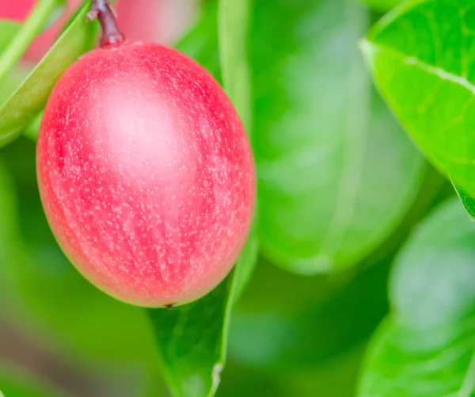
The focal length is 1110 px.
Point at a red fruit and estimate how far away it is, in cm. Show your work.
Pixel: (146, 174)
Edge pixels: (113, 48), (180, 303)
Size in the image = √((180 - 113)² + (303 - 48)²) = 264 px
True size ≈ 2.3 cm
Distance = focal length · true size / size in the image = 1110 · 2.3 / 264 = 9.7 cm
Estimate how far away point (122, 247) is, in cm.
9.7
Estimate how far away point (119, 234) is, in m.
0.097
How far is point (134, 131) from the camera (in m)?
0.096
